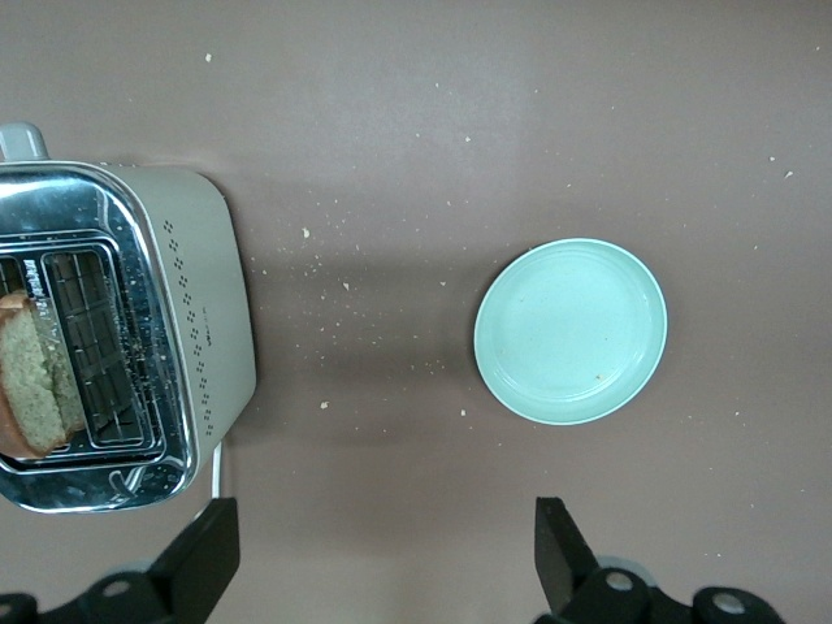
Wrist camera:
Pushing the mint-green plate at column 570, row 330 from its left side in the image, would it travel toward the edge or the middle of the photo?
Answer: The edge.
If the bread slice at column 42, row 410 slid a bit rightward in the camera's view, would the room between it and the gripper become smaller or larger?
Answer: Smaller.
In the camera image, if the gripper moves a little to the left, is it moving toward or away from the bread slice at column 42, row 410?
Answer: Toward.
